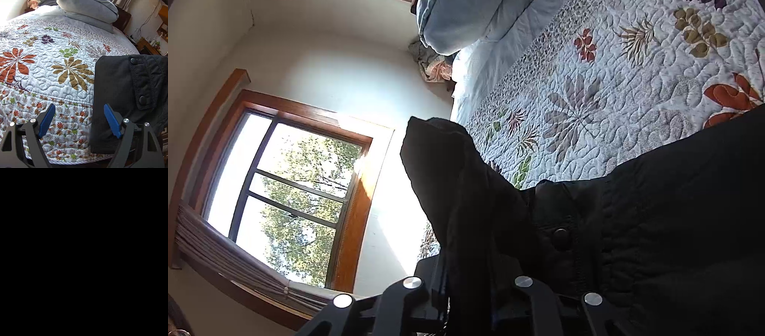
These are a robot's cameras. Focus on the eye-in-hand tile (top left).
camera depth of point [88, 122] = 186 millimeters
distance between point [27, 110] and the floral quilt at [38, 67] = 136 millimeters
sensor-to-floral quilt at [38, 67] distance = 211 millimeters
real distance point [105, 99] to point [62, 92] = 106 millimeters
